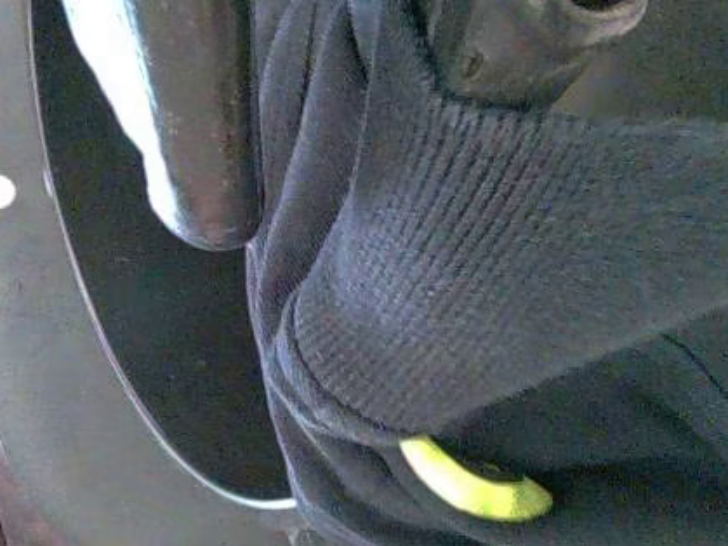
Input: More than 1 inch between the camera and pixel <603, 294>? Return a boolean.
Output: True
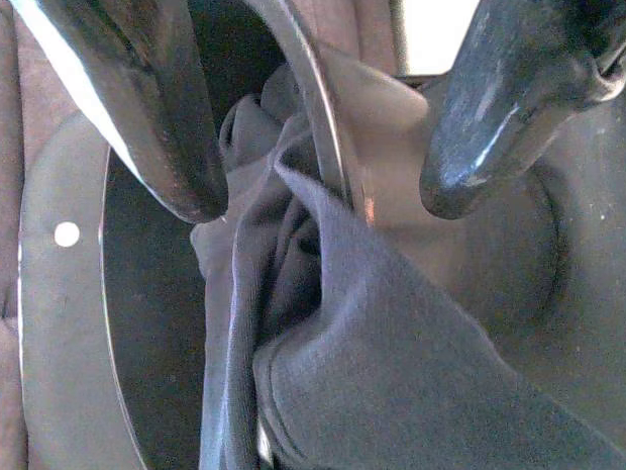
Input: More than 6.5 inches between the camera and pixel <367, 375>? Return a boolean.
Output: False
